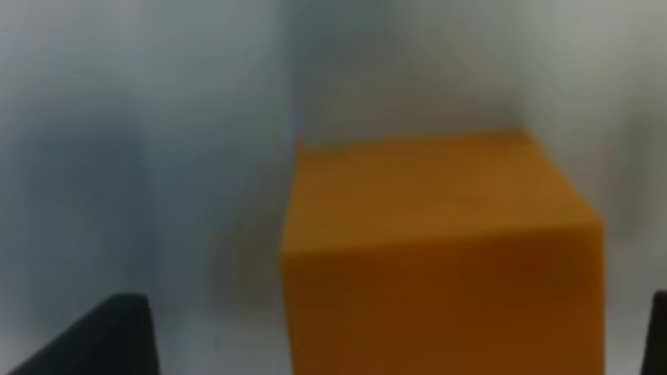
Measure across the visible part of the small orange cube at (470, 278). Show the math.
Actual span ≈ 4.1 cm
Endpoints: (282, 278), (604, 278)
Span in the image = 604 - 282 = 322 px
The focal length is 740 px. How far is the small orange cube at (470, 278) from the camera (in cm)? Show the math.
Depth = focal length · actual span / span in the image = 740 · 4.1 / 322 = 9.4 cm
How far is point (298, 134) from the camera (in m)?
0.129
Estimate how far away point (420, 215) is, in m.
0.099
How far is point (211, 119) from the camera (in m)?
0.127
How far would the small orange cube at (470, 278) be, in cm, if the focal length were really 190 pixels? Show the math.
Depth = focal length · actual span / span in the image = 190 · 4.1 / 322 = 2.4 cm
